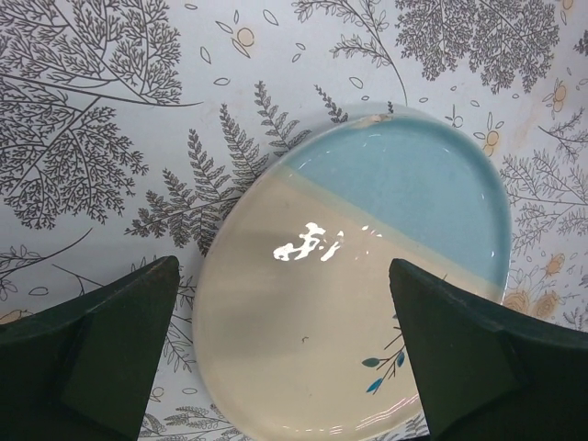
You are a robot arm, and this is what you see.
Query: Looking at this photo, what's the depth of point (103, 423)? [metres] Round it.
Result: 0.09
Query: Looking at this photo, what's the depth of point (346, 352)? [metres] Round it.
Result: 0.22
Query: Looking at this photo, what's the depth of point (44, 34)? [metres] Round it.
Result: 0.13
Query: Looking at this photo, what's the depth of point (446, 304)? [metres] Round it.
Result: 0.10
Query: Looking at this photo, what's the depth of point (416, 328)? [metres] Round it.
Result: 0.12
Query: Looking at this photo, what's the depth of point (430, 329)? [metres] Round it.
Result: 0.11
